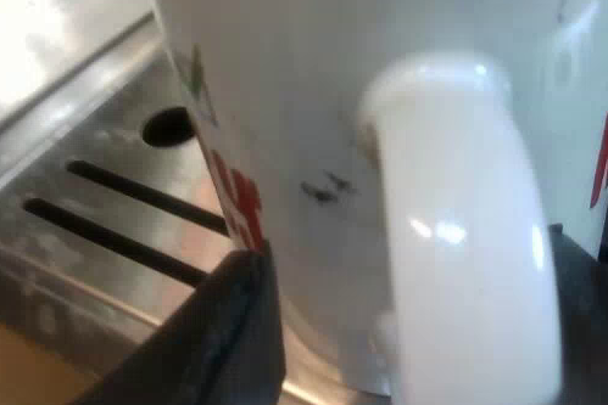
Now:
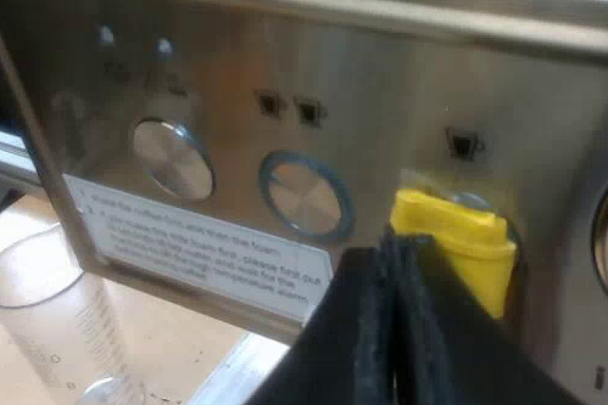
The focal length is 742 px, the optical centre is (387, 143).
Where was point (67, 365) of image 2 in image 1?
out of view
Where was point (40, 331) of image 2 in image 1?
out of view
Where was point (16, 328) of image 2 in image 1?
out of view
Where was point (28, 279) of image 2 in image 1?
out of view
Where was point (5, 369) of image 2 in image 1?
out of view
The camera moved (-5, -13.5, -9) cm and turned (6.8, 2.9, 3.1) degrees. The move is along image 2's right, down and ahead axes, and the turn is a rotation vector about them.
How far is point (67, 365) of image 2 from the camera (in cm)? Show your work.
Match in image 1: out of view, so can't triangulate
Depth: about 39.0 cm
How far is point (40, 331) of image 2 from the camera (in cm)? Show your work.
Match in image 1: out of view, so can't triangulate
Depth: about 36.6 cm
